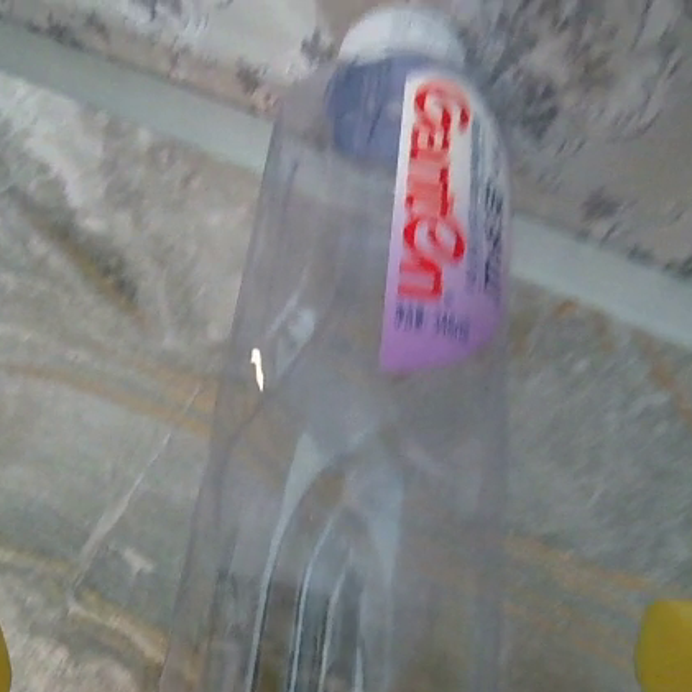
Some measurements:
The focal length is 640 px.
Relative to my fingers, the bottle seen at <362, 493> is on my right.
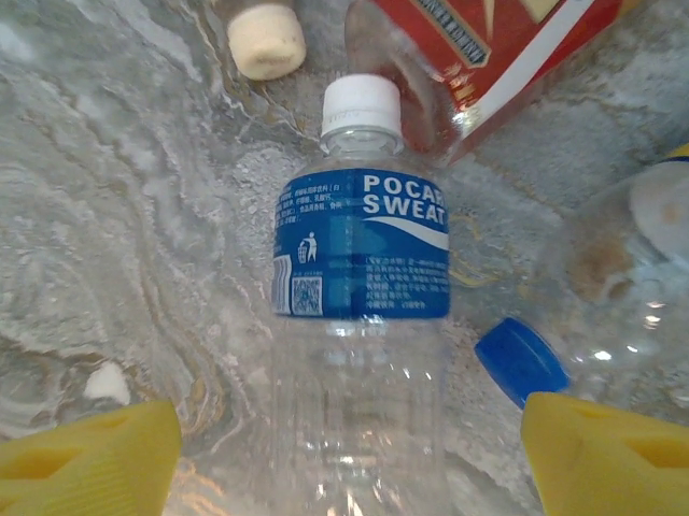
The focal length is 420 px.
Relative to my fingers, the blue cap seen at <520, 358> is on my right.
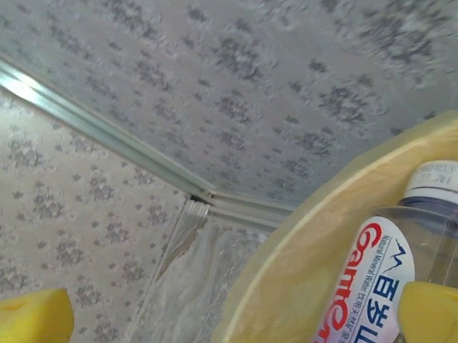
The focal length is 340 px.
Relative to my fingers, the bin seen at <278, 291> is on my right.
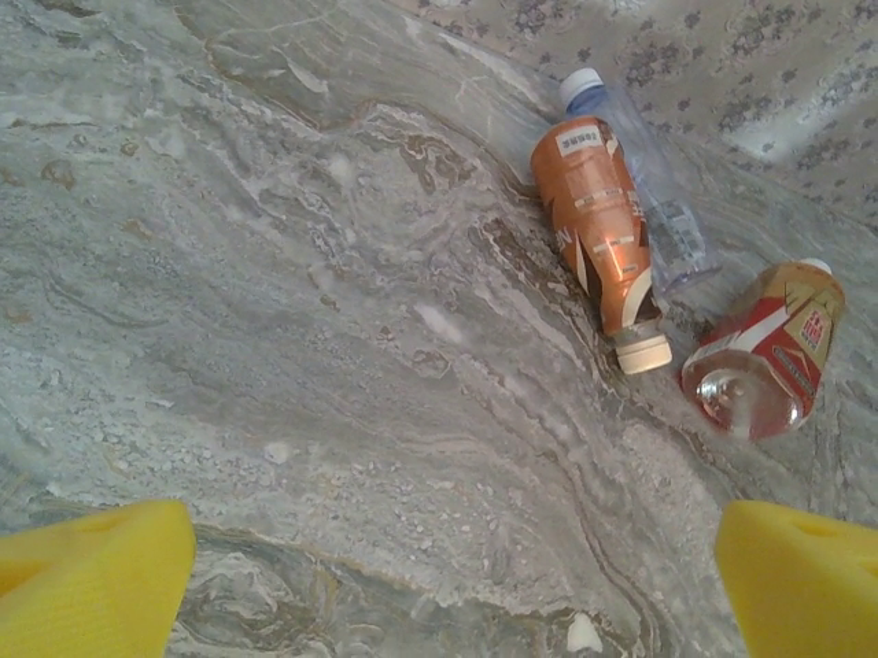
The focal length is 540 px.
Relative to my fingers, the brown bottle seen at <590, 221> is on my right.
